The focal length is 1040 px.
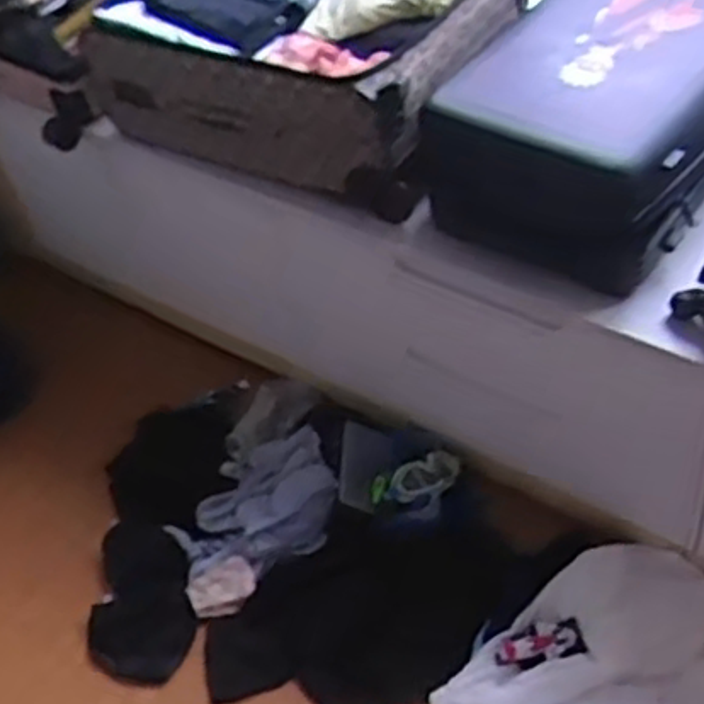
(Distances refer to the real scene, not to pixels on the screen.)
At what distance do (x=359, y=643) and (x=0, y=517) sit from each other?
75.1 cm

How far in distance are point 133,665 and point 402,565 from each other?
0.49 metres

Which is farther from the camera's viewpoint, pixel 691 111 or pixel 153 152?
pixel 153 152

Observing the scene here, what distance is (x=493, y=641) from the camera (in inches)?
64.16

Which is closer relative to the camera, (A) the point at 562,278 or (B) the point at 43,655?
(A) the point at 562,278

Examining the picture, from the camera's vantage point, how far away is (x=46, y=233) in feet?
7.68

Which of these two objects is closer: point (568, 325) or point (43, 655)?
point (568, 325)

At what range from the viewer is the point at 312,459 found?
1890mm

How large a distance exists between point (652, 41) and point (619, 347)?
44.8 centimetres

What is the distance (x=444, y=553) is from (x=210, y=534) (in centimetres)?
42.4

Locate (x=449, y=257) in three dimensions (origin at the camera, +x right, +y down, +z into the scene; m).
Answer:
(0.153, -0.147, 1.640)

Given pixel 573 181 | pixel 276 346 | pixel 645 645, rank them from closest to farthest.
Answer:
1. pixel 573 181
2. pixel 645 645
3. pixel 276 346

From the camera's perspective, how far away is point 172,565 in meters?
1.85

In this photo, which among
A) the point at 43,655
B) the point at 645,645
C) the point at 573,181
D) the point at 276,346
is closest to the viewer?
the point at 573,181

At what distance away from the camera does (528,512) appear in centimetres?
186.9

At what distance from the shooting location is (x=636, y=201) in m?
1.43

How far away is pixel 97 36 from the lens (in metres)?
1.89

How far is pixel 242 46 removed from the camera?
5.844 feet

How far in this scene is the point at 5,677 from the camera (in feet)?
6.00

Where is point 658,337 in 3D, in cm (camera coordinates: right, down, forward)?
(41.9, -2.0, 141.9)

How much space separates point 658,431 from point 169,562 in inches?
34.89

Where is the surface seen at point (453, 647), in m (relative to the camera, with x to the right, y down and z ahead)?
(0.173, 0.504, 1.757)

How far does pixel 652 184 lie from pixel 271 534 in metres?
0.88
